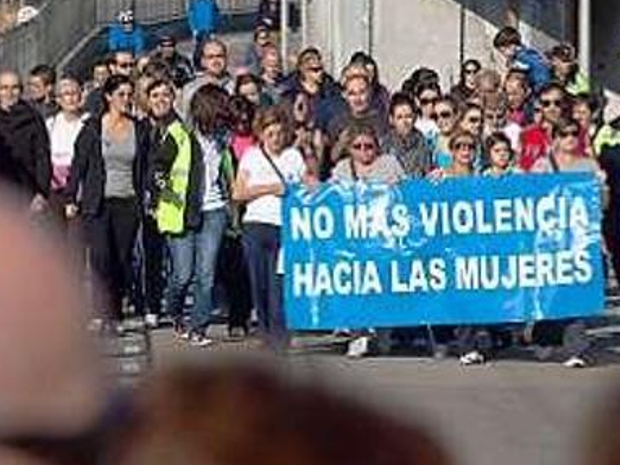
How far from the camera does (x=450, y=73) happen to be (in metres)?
64.6

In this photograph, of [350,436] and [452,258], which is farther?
[452,258]

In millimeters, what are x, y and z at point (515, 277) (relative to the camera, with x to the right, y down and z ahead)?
(1223, 270, 22077)

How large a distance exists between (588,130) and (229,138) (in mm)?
2323

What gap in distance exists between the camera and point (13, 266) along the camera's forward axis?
8.25 feet

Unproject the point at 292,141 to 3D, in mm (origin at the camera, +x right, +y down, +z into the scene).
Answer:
(-109, -557, 22778)

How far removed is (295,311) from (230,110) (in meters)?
1.91

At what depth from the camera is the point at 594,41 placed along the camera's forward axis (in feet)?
204

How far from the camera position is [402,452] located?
294cm

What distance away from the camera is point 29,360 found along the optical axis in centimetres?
250

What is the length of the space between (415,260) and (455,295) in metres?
0.32

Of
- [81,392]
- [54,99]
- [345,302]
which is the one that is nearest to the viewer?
[81,392]

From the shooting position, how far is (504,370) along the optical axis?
21924 mm

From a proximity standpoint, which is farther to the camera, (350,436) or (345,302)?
(345,302)

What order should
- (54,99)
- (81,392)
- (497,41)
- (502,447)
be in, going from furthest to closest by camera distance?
(497,41) → (54,99) → (502,447) → (81,392)

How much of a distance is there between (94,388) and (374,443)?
0.40m

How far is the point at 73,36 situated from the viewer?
2935 inches

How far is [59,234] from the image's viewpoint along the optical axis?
3135 millimetres

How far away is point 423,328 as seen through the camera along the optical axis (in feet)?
73.9

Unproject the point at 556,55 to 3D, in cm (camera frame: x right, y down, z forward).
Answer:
(222, -159, 3345)

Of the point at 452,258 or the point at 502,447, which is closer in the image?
the point at 502,447

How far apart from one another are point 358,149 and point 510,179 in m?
1.03

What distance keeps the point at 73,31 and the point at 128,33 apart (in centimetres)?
1215
